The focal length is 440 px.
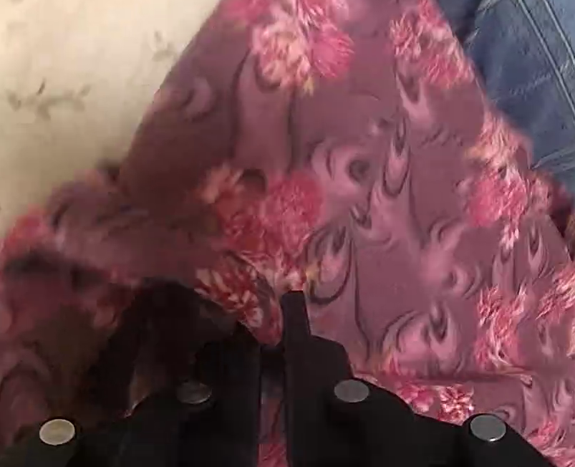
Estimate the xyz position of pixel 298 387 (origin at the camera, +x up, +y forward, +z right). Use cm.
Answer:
(-3.3, 9.0, 0.3)

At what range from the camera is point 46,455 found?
63mm

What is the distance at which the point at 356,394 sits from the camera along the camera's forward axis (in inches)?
3.30

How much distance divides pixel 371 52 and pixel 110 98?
127 millimetres

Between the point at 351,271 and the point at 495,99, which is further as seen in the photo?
the point at 495,99

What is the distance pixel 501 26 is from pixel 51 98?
10.75 inches

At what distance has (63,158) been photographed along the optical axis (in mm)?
113

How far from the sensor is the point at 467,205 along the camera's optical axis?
0.22m

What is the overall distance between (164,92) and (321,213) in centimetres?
7.4

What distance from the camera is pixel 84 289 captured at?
0.352ft

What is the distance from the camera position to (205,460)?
0.07 metres

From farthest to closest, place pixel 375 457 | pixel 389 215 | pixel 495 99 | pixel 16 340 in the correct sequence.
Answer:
pixel 495 99 > pixel 389 215 > pixel 16 340 > pixel 375 457

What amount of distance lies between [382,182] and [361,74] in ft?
0.16

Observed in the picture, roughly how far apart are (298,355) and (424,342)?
0.377 feet

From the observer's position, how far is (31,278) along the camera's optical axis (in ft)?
0.33

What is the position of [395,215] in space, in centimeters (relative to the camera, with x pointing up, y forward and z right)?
(0.7, 19.1, 4.8)

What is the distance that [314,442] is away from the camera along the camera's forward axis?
7.7 centimetres

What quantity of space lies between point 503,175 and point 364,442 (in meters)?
0.19

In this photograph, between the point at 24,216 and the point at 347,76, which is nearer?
the point at 24,216

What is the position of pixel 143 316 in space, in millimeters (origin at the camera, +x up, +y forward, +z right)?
(-24, 116, -40)

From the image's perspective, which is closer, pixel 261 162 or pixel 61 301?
pixel 61 301

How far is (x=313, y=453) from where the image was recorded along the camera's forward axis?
0.07 metres

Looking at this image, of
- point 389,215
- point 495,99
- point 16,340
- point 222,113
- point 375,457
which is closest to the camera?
point 375,457
